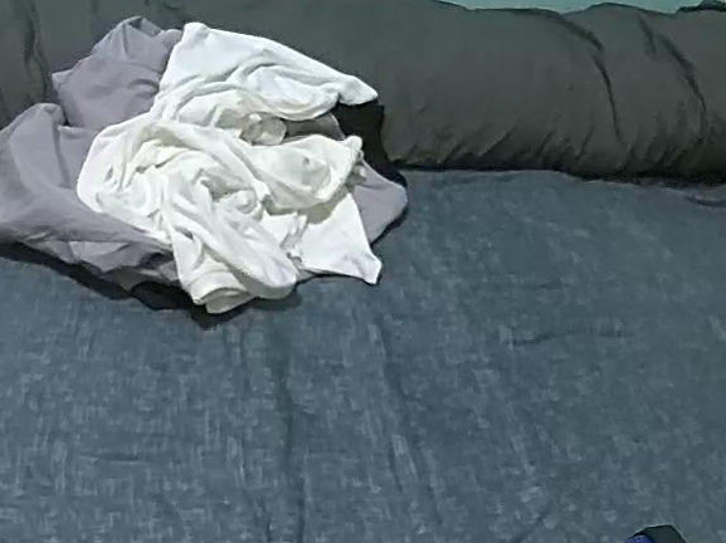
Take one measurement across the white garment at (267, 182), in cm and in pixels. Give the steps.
Real size ≈ 31.6 cm
Opposite edges: (157, 93), (379, 273)
Size in pixels = √((379 - 157)² + (273 - 93)²) = 286 px
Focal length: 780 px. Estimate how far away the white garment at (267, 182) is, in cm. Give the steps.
Distance from the camera = focal length × real size / size in pixels = 780 × 31.6 / 286 = 86.2 cm
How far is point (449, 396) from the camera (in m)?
0.68
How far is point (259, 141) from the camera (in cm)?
91.2
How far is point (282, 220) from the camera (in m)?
0.83
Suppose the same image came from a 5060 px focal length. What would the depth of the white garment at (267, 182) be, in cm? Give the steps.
Distance from the camera = focal length × real size / size in pixels = 5060 × 31.6 / 286 = 559.1 cm
